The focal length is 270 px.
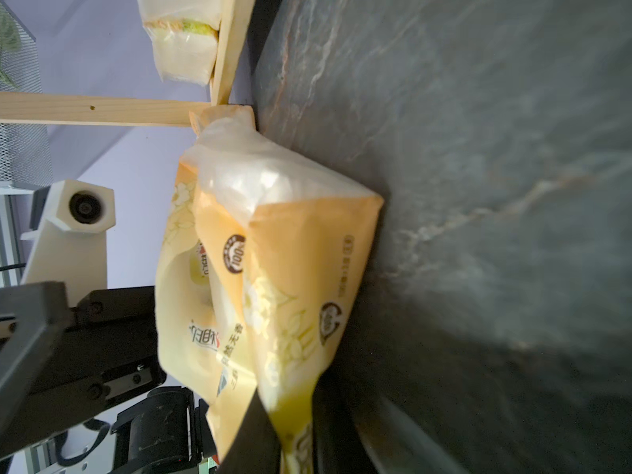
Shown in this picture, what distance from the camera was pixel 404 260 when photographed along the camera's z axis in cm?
6.6

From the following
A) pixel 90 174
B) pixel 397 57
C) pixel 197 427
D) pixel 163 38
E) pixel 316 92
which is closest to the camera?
pixel 397 57

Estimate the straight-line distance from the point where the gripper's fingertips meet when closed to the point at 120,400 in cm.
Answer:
13.8

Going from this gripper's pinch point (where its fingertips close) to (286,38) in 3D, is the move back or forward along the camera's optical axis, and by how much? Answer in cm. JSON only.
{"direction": "forward", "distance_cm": 1.8}

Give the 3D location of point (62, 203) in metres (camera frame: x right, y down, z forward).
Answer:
(-0.158, -0.019, 0.151)

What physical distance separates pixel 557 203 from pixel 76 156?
0.696 metres

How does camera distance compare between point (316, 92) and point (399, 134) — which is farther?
point (316, 92)

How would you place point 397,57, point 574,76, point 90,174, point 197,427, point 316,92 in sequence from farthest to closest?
point 90,174 → point 197,427 → point 316,92 → point 397,57 → point 574,76

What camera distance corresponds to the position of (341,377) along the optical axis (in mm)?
101

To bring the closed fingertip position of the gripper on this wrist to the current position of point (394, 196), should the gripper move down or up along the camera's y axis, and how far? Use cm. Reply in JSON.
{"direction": "up", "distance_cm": 5.8}

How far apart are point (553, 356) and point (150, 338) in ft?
0.713

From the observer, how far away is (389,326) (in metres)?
0.074

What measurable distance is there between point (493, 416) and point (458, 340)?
1.2 centimetres

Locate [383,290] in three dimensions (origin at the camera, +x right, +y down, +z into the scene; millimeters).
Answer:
(18, 13, 74)

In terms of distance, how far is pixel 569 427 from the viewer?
0.042 m

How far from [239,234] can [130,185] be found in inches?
23.47

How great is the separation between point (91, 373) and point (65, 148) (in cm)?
54.5

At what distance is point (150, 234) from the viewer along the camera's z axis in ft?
1.811

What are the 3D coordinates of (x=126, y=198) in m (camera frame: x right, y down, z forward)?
(-0.403, -0.077, 0.529)

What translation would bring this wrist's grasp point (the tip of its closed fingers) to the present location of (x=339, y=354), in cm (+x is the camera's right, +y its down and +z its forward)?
(1.6, -0.8, 0.5)

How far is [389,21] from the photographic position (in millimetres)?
62

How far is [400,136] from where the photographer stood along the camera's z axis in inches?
2.47

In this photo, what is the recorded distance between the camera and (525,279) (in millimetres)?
44

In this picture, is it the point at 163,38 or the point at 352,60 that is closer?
the point at 352,60

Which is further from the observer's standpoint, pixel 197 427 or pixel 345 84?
pixel 197 427

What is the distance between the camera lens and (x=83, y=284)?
0.165 meters

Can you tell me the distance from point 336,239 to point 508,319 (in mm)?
37
